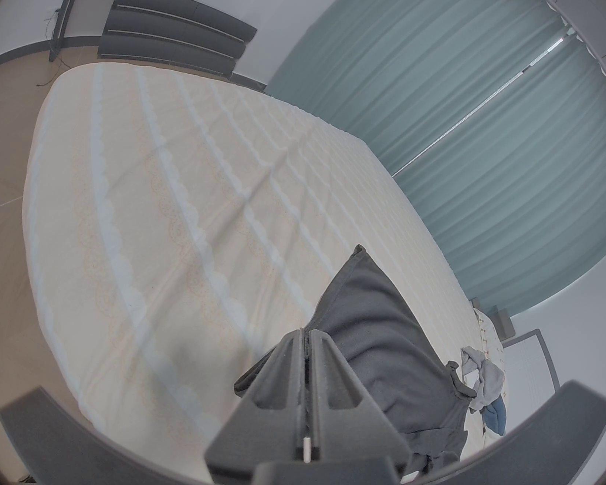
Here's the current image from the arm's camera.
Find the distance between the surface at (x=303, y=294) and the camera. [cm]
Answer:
22.1 cm
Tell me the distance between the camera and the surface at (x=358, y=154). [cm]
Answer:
82.0 cm
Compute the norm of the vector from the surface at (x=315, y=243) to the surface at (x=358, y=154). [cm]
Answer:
71.7 cm
